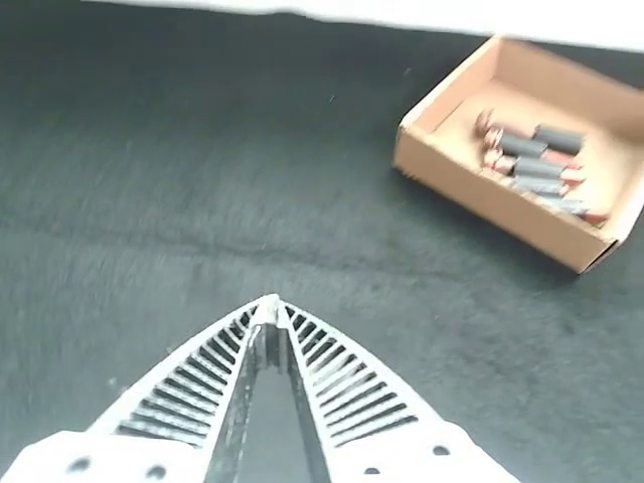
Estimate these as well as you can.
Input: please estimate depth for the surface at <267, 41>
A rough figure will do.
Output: 43 centimetres
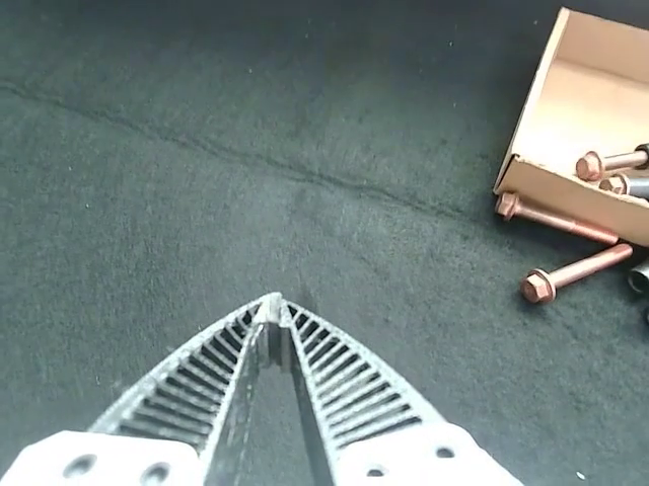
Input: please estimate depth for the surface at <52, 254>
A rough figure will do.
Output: 29 centimetres
